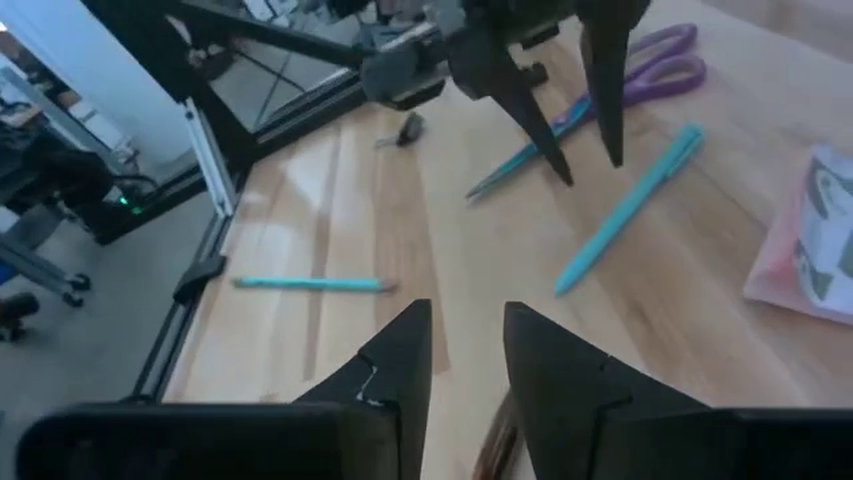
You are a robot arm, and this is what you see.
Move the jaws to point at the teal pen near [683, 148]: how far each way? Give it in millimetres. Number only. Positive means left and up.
[-136, +20]
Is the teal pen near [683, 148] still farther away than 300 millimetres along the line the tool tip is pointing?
No
